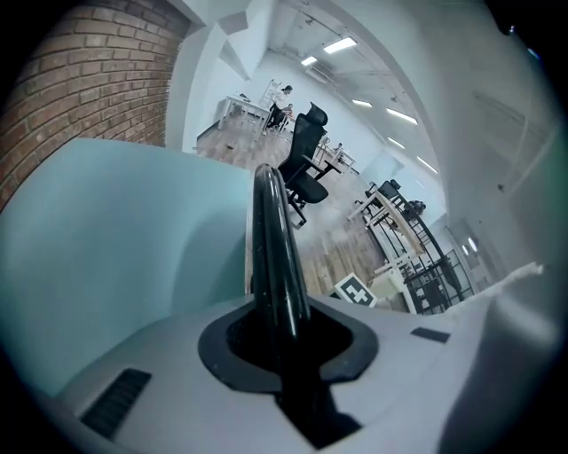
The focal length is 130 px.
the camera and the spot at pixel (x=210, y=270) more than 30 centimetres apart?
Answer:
nope
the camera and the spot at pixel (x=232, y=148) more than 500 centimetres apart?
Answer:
nope
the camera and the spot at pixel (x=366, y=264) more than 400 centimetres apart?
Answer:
nope
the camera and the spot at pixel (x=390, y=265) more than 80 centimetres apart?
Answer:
yep
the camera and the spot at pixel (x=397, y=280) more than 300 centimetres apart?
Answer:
nope
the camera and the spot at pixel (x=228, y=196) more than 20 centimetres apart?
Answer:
yep
